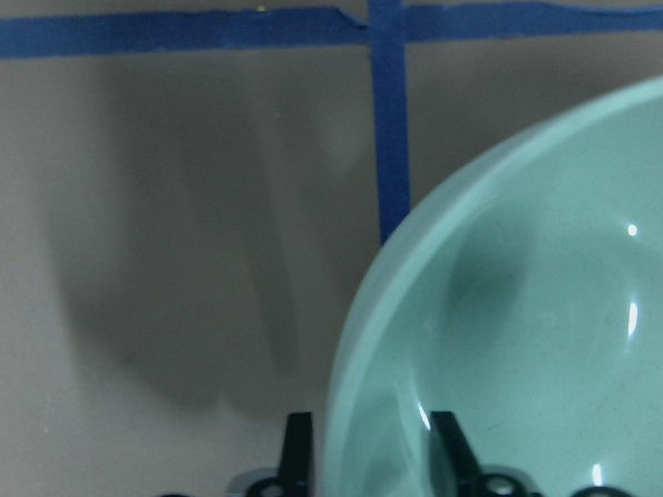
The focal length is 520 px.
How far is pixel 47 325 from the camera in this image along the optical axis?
14.6 centimetres

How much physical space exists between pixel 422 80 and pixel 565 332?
3.58 inches

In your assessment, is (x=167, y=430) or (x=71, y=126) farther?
(x=167, y=430)

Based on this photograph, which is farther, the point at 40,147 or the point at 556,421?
the point at 556,421

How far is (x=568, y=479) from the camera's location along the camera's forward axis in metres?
0.167

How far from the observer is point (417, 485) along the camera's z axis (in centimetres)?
15.4

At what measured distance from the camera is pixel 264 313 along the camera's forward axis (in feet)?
0.510

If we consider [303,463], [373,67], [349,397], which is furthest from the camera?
[373,67]

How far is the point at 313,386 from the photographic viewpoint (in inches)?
6.42

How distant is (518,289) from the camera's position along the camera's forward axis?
0.525ft

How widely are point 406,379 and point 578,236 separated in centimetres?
6.9

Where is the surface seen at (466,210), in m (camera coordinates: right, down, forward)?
(0.038, -0.011, 0.144)

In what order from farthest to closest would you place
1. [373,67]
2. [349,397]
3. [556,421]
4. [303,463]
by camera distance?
[556,421]
[373,67]
[303,463]
[349,397]

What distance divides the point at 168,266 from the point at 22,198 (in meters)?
0.042

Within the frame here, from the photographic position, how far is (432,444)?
0.152 metres

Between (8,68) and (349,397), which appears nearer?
(349,397)

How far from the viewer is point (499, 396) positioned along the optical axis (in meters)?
0.166

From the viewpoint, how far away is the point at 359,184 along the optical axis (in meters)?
0.153

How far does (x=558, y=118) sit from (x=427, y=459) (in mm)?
112

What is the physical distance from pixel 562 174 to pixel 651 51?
1.99 inches

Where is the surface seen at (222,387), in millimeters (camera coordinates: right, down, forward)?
(-34, 43, 158)

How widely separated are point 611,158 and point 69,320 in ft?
0.538

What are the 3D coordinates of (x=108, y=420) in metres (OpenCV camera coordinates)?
(-0.067, 0.052, 0.155)
